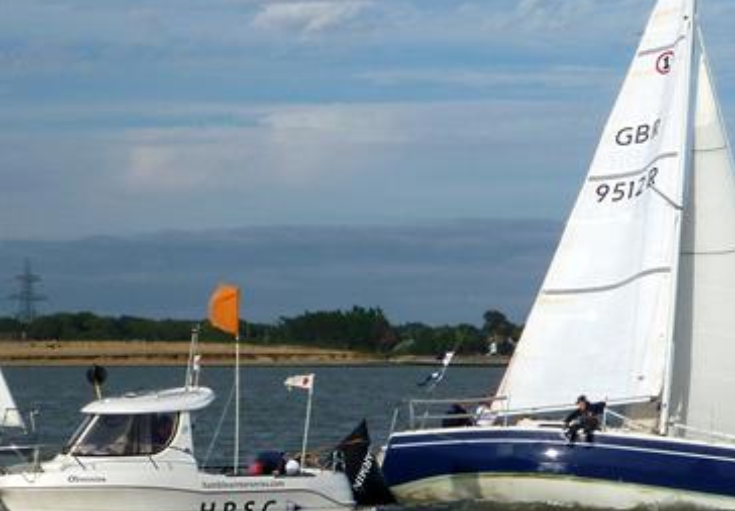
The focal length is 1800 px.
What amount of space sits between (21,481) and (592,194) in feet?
41.0

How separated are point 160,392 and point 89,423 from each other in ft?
5.29

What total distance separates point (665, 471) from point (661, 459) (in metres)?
0.21

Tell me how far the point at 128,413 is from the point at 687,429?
10.3 meters

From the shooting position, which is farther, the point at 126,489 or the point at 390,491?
the point at 390,491

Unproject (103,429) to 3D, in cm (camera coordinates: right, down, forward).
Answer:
(-379, 251, 2583)

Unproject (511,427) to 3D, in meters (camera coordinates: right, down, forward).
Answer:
(2.43, 2.90, 30.94)

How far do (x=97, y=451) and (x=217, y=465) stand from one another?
3.67 metres

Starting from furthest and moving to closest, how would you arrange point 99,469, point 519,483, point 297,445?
point 297,445
point 519,483
point 99,469

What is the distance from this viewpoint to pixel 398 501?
1236 inches

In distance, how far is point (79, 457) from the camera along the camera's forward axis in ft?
84.3

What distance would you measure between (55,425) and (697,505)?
28.7 metres

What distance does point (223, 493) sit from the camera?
86.8 ft

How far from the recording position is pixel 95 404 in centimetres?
2593

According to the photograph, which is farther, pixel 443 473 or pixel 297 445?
pixel 297 445

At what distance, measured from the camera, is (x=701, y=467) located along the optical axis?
98.2ft

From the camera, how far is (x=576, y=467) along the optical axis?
3004 centimetres

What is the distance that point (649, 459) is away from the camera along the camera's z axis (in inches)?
1174

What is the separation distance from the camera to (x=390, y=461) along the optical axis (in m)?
31.4

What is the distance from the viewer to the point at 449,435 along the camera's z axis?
31.0 metres

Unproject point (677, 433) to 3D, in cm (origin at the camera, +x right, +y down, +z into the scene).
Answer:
(544, 312, 3245)

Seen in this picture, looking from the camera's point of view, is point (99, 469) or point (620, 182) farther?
point (620, 182)

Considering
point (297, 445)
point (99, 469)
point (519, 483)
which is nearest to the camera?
point (99, 469)
